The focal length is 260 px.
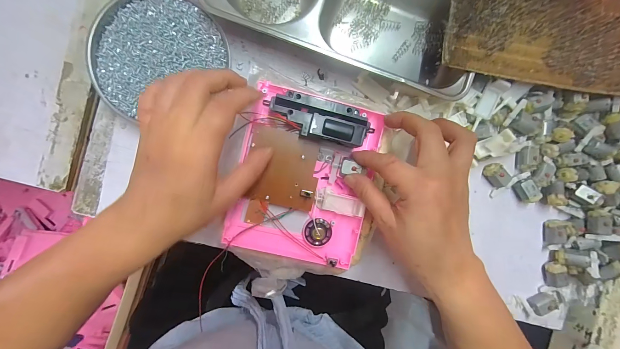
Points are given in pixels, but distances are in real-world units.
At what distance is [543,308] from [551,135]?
204 millimetres

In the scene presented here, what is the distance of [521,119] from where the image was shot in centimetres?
28.9

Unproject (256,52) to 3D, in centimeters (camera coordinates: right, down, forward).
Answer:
(-6.0, -13.8, 29.8)

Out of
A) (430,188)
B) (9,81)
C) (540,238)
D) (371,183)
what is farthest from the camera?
(540,238)

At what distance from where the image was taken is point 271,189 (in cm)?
26.4

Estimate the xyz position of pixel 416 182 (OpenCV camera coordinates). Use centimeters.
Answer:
(8.3, 0.6, 20.5)

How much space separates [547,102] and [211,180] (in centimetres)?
35.8

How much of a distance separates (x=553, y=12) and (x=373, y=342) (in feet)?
1.52

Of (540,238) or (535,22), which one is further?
(540,238)

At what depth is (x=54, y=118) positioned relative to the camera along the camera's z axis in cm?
27.2

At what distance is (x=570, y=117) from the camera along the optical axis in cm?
31.4

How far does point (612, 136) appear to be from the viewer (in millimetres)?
305

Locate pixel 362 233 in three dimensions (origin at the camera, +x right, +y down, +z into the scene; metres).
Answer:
(0.054, 0.061, 0.270)

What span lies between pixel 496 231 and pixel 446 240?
0.18 metres

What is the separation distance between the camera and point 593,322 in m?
0.33

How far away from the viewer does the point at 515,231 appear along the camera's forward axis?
12.84 inches

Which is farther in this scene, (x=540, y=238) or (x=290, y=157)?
(x=540, y=238)

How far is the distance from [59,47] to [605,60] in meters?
0.57

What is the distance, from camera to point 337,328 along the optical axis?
0.34 m

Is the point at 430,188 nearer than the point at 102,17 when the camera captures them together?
Yes

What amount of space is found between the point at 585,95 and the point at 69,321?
540mm

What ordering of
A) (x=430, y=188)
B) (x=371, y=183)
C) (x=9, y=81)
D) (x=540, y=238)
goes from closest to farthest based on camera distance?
(x=430, y=188) → (x=371, y=183) → (x=9, y=81) → (x=540, y=238)

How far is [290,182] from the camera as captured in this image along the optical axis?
266mm
